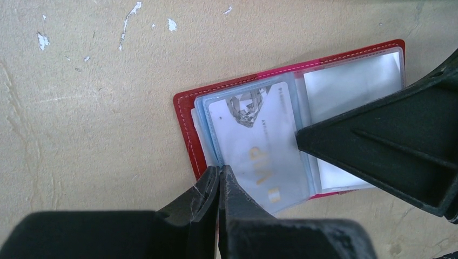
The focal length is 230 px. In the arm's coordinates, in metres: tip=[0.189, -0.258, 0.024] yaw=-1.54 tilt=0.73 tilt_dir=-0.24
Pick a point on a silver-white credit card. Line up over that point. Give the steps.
Silver-white credit card: pixel (253, 145)
Spot straight below the gripper: (216, 164)
Gap right in the image ≈ 0.022 m
Gap up in the image ≈ 0.014 m
Image right, in the arm's axes = (cos(yaw), sin(yaw)) = (cos(-1.54), sin(-1.54)) = (0.031, -1.000)
Image up, in the arm's axes = (-sin(yaw), cos(yaw)) = (1.000, 0.031)
Move = gap right × image right + gap up × image up = 0.022 × (0.031, -1.000) + 0.014 × (1.000, 0.031) = (0.015, -0.022) m
Target = tip + move = (0.189, -0.258) + (0.015, -0.022) = (0.204, -0.280) m
Length of the move = √(0.015² + (-0.022)²) = 0.027 m
Already lined up (within 0.02 m)? 0.027 ≥ 0.02, so no
